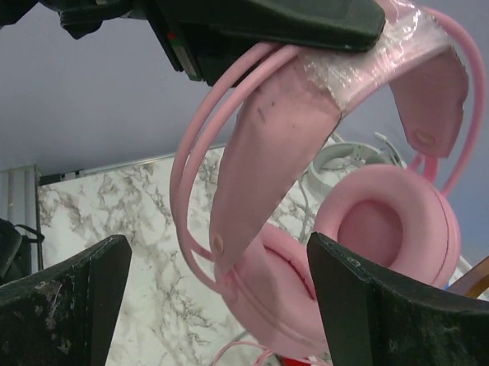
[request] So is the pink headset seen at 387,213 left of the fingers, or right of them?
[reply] Right
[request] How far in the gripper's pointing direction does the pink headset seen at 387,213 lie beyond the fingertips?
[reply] 4.0 centimetres
